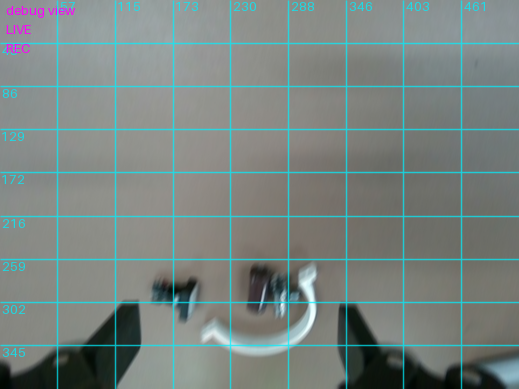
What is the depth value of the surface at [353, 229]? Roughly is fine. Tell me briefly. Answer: Depth: 44 centimetres.
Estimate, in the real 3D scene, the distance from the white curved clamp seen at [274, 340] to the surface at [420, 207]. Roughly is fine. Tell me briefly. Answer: Just about 29 centimetres.
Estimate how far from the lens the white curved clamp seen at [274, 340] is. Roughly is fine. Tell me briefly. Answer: Approximately 51 centimetres.
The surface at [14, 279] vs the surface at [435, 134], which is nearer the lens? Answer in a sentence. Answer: The surface at [435, 134] is closer to the camera.
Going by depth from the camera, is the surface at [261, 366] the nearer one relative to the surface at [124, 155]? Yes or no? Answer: No
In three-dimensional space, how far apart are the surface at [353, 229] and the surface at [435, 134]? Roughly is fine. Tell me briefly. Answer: Looks like 15 centimetres.
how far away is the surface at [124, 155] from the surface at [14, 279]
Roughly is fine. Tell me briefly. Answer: Approximately 27 centimetres.
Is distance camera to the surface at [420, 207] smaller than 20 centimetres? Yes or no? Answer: No
